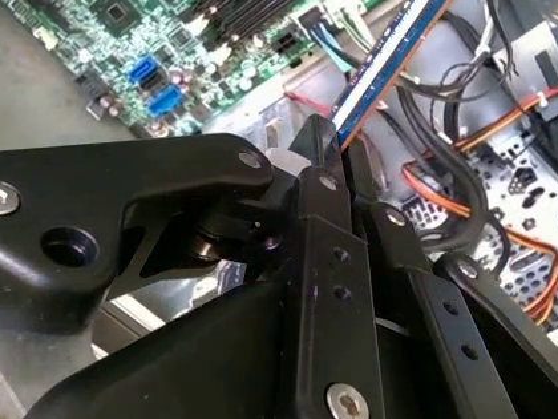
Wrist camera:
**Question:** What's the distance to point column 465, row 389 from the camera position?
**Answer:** ~0.074 m

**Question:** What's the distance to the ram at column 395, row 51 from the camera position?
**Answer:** ~0.146 m

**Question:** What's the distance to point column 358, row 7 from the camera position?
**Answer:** ~0.287 m

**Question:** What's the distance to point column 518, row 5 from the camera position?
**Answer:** ~0.297 m

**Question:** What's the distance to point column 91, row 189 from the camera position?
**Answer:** ~0.081 m

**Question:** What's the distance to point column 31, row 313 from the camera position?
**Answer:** ~0.068 m

